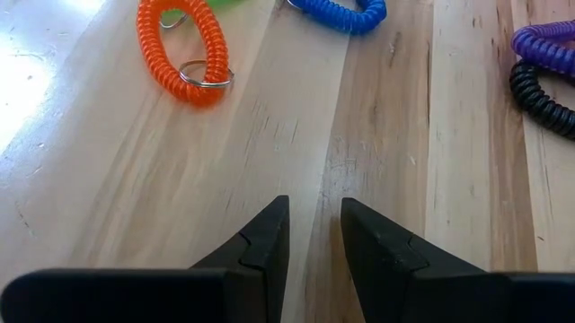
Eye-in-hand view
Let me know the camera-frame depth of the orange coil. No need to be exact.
About 0.15 meters
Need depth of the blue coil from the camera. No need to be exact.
About 0.15 meters
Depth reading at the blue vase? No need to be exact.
I don't see any blue vase in this image.
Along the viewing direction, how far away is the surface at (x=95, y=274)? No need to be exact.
About 0.03 meters
